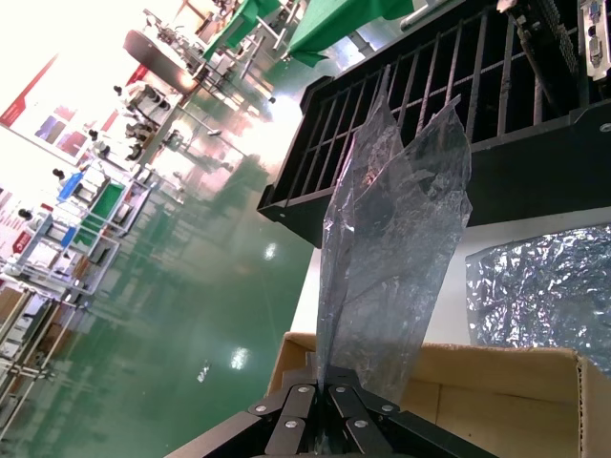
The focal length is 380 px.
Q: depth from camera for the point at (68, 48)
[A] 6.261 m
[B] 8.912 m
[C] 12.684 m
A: A
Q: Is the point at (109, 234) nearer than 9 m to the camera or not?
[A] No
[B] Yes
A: B
